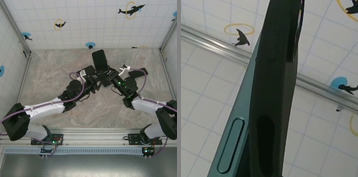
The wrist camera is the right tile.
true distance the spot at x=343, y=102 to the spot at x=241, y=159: 81 centimeters
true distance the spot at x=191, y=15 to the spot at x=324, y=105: 48 centimeters
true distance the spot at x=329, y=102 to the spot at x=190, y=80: 43 centimeters
